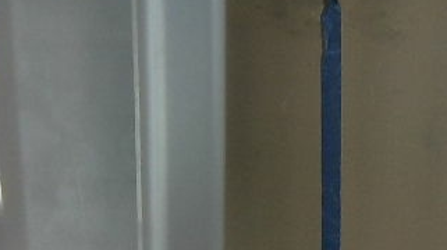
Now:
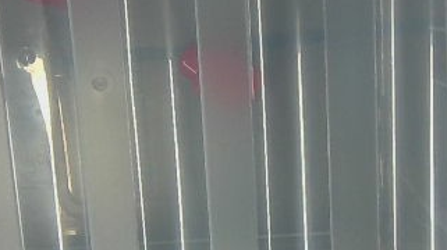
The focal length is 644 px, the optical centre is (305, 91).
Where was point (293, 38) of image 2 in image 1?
out of view
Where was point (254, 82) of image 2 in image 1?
out of view
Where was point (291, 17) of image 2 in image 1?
out of view
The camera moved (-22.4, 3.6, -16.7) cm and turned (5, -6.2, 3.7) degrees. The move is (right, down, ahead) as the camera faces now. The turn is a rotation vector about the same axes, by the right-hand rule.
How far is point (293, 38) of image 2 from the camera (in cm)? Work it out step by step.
Same point in image 1: out of view, so can't triangulate
Depth ≈ 48.0 cm
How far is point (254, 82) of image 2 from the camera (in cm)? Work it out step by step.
Same point in image 1: out of view, so can't triangulate
Depth ≈ 48.6 cm
